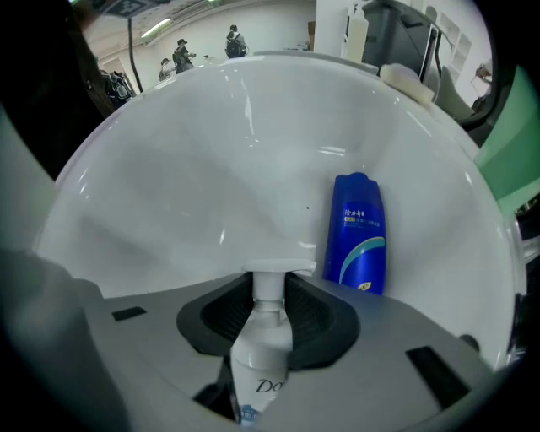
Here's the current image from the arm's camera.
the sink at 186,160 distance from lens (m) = 0.153
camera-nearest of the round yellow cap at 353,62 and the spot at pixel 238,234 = No round yellow cap visible
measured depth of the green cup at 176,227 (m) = Green cup not visible
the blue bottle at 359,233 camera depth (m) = 0.097
